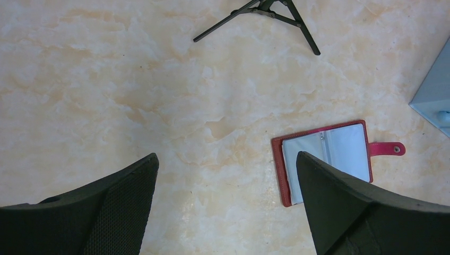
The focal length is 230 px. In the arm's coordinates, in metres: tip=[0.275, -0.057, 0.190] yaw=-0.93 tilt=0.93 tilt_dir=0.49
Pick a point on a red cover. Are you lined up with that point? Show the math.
Red cover: pixel (377, 148)
Spot straight below the gripper: (204, 146)
Gap right in the image ≈ 0.278 m
Gap up in the image ≈ -0.005 m
Image right, in the arm's axes = (cos(yaw), sin(yaw)) = (cos(-0.93), sin(-0.93)) = (0.598, -0.802)
Image up, in the arm's axes = (-sin(yaw), cos(yaw)) = (0.802, 0.598)
Move = gap right × image right + gap up × image up = 0.278 × (0.598, -0.802) + (-0.005) × (0.802, 0.598) = (0.162, -0.226) m
Target = tip + move = (0.275, -0.057) + (0.162, -0.226) = (0.437, -0.283) m
Distance to move = √(0.162² + (-0.226)²) = 0.278 m
Lined up (within 0.02 m)? 0.278 ≥ 0.02, so no
